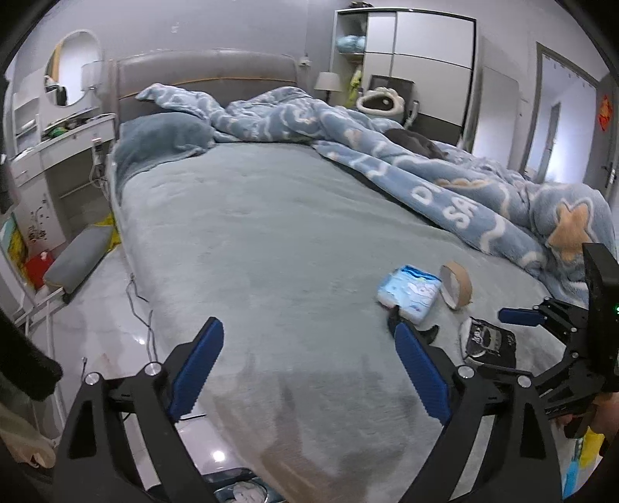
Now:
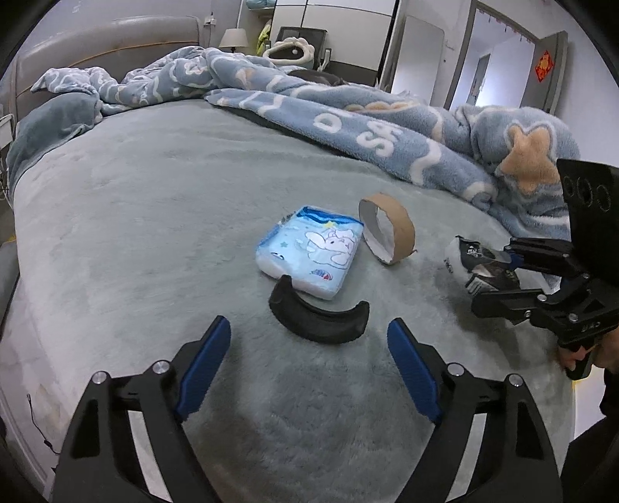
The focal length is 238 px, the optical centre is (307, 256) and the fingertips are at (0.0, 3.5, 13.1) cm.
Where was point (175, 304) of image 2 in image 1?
[324, 312]
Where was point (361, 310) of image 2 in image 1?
[433, 330]
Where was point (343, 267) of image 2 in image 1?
[427, 305]
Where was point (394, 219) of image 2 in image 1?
[460, 281]
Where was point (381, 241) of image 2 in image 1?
[450, 293]
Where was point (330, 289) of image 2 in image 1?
[419, 317]
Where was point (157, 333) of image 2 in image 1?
[315, 329]
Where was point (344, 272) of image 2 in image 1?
[427, 309]
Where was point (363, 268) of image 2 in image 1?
[438, 309]
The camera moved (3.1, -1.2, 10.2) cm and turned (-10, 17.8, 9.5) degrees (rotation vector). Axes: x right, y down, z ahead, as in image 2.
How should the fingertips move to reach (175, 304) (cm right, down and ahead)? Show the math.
In image 1: (324, 312)
Lens distortion: too large to triangulate
Depth ≈ 12.7 cm
Right of the camera ≈ -8.1 cm
Down from the camera ≈ 2.9 cm
Offset = (right, down, depth) - fingertips = (-8.1, 2.9, 12.7) - (0.0, 3.5, 13.1) = (-8.1, -0.6, -0.4) cm
Would the fingertips close on that exact spot? no
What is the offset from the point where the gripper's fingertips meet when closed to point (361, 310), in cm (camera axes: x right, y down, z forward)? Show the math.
In image 1: (433, 330)
Lens distortion: too large to triangulate
Depth ≈ 12.3 cm
Right of the camera ≈ 2.9 cm
Down from the camera ≈ 2.9 cm
Offset = (right, down, depth) - fingertips = (2.9, 2.9, 12.3) - (0.0, 3.5, 13.1) = (2.9, -0.6, -0.8) cm
Would the fingertips close on that exact spot? maybe
